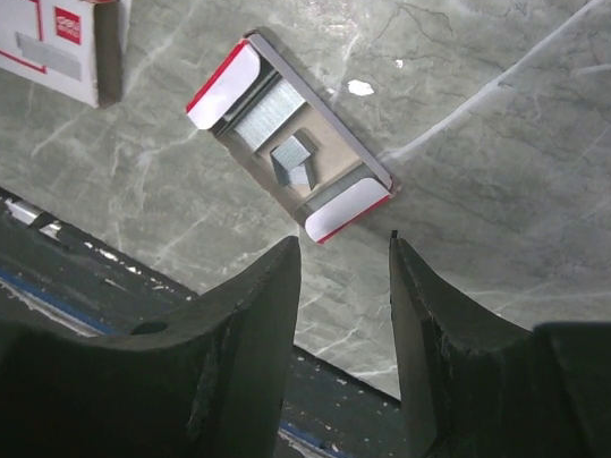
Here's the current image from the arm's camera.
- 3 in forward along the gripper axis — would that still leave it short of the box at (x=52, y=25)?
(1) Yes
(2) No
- 2
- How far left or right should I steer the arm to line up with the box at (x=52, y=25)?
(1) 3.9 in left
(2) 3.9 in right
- 1
